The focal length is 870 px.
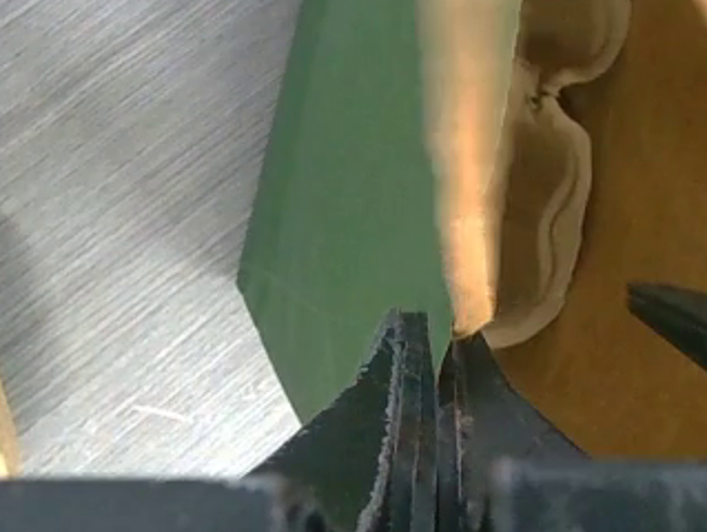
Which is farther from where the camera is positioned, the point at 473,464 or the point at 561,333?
the point at 561,333

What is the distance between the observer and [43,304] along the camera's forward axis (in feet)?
1.185

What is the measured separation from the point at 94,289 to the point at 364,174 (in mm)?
205

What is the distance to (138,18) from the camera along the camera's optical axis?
348mm

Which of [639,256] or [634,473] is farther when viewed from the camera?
[639,256]

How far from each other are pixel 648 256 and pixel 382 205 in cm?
14.8

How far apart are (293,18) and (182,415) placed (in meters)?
0.172

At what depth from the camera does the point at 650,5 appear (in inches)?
11.53

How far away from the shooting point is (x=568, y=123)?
328 mm

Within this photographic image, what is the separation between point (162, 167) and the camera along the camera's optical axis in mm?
360

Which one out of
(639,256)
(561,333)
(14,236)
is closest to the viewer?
(639,256)

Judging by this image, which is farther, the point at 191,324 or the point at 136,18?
the point at 191,324

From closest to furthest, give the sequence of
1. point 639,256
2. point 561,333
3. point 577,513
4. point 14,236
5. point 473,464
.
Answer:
point 577,513 → point 473,464 → point 639,256 → point 561,333 → point 14,236

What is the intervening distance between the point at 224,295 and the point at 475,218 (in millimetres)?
252

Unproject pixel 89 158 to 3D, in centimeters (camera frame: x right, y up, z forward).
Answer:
(-10.3, 4.3, 35.4)

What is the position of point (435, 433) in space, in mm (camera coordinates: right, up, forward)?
(9, -17, 92)

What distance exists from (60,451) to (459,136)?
28.9 cm

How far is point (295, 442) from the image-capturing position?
0.091 meters

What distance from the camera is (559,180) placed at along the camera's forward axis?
1.081 ft

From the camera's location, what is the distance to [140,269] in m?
0.366

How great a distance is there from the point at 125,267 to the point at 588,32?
0.206m

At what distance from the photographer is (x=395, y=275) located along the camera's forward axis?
0.160 metres

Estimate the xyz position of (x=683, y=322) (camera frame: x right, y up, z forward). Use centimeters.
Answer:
(6.2, -1.1, 15.9)
